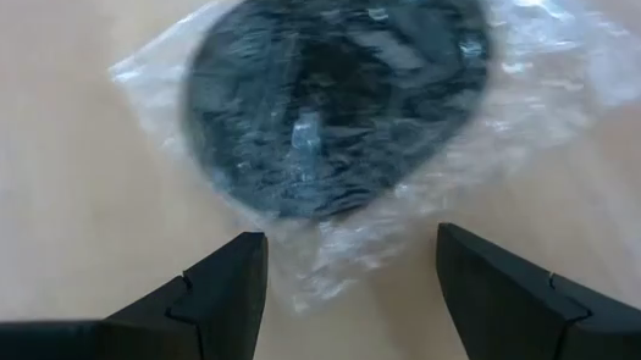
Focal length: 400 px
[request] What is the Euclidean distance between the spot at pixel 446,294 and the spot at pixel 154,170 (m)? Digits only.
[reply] 0.091
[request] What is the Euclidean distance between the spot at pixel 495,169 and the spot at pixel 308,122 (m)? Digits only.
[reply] 0.055
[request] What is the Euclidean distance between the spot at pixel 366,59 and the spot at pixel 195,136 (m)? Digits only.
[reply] 0.057
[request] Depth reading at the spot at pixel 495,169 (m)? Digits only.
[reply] 0.112
